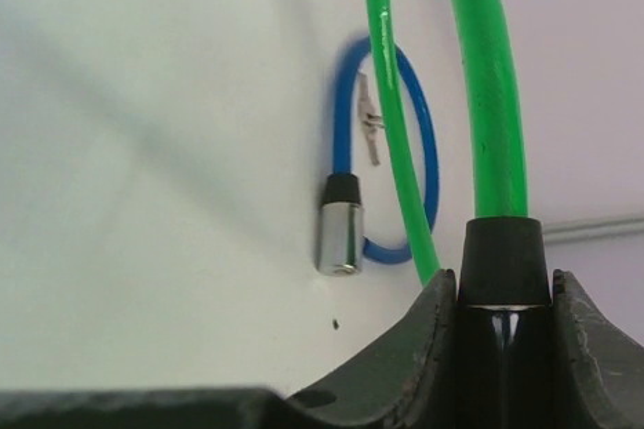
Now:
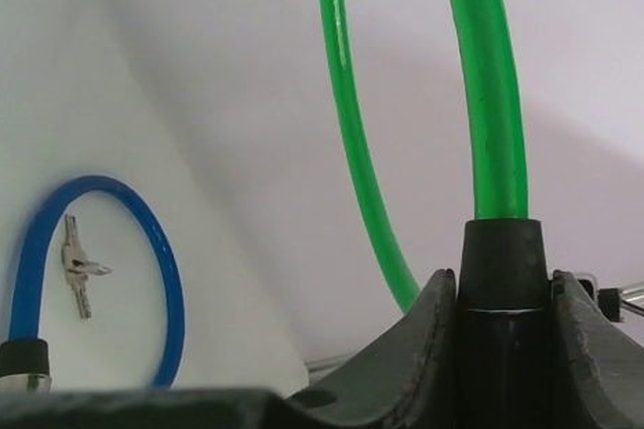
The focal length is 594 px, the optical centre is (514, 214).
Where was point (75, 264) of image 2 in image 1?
[368, 117]
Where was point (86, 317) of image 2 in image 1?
[376, 165]
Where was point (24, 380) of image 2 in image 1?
[346, 208]
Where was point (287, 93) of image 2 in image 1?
out of view
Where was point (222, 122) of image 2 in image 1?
out of view
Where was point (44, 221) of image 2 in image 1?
[349, 75]
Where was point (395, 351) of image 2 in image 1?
on the gripper
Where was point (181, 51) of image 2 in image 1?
out of view
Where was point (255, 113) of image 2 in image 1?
out of view
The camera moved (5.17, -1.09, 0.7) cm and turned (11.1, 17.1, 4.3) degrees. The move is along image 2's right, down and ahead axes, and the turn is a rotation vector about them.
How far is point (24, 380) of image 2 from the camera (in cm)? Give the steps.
Match in image 1: (346, 208)
Lens distortion: too large to triangulate
Depth by eye ≈ 29.7 cm
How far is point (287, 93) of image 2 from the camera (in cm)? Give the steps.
Match in image 1: out of view, so can't triangulate
Depth by eye ≈ 62.0 cm
